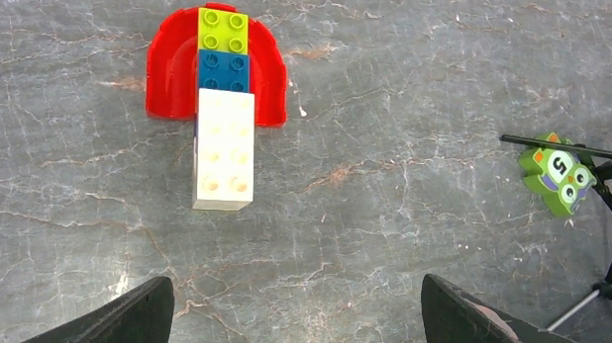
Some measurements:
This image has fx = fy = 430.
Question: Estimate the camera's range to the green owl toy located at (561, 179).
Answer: ~39.0 centimeters

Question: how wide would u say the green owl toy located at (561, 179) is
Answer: ~7.0 centimeters

